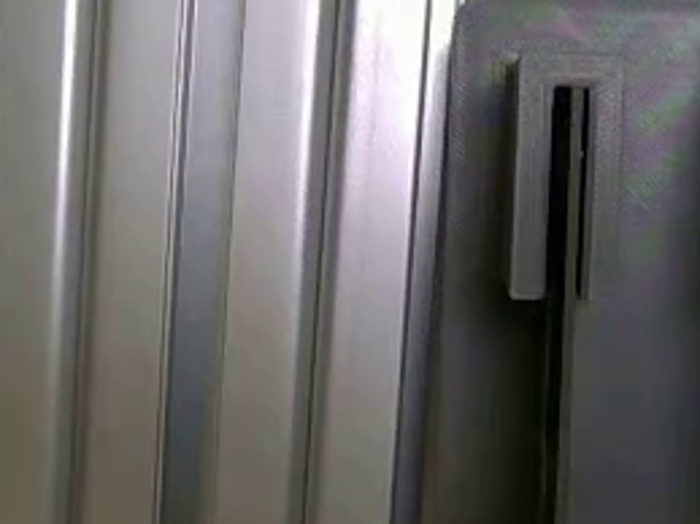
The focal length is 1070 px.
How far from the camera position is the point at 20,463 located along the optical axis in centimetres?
18.6

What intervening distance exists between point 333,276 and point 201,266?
0.89 inches

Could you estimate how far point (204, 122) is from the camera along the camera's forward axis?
0.599ft

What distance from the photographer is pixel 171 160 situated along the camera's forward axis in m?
0.182

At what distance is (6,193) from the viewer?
0.602 feet

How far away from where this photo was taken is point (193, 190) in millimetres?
183

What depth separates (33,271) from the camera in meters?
0.184

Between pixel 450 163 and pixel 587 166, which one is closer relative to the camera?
pixel 587 166

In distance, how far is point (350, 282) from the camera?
180 millimetres

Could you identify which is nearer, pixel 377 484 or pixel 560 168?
pixel 560 168

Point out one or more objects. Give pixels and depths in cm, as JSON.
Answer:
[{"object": "grey slotted post", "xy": [568, 176], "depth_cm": 14.9}, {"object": "ram", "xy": [550, 422], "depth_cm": 16.3}, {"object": "plate", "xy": [682, 501], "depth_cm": 16.9}]

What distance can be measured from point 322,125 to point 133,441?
62 mm

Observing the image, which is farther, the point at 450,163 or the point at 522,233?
the point at 450,163

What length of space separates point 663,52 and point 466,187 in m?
0.038

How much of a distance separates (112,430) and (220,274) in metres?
0.032

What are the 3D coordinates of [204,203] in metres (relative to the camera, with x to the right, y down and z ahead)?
(-0.024, -0.010, 0.184)

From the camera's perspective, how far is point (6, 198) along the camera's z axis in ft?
0.602

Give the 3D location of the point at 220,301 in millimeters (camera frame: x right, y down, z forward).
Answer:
(-21, 7, 183)
